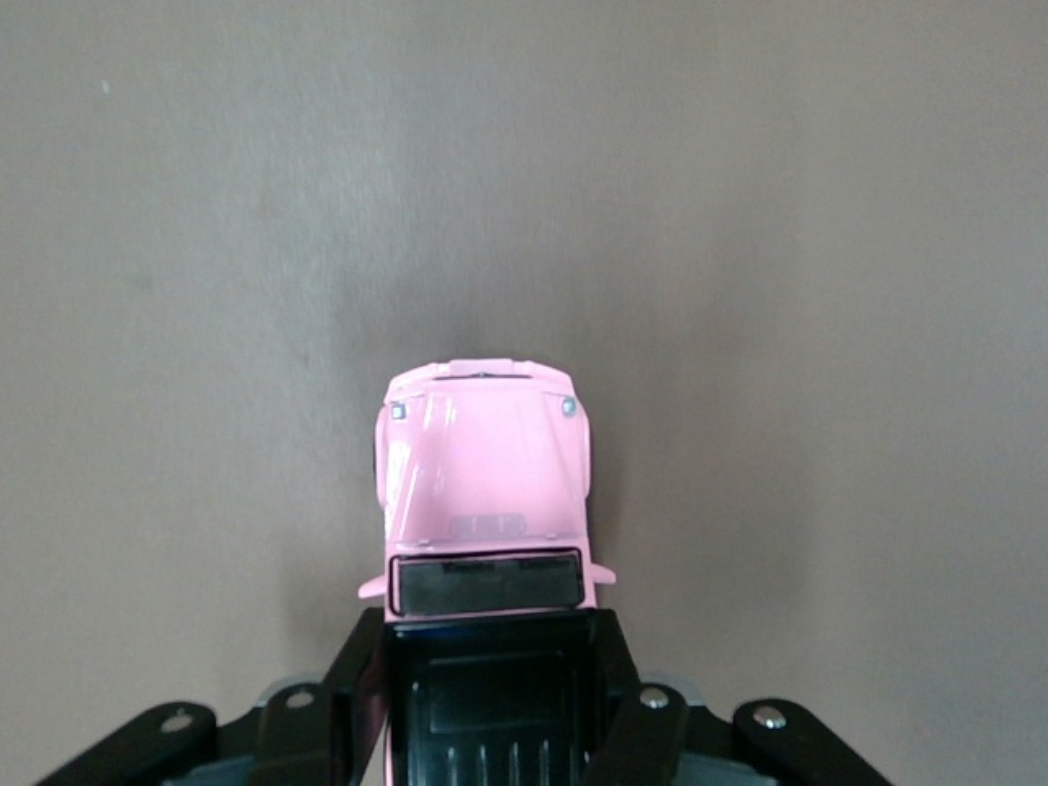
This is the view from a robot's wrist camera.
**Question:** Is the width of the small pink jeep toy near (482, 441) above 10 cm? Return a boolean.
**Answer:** false

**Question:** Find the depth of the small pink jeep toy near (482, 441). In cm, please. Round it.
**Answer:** 14

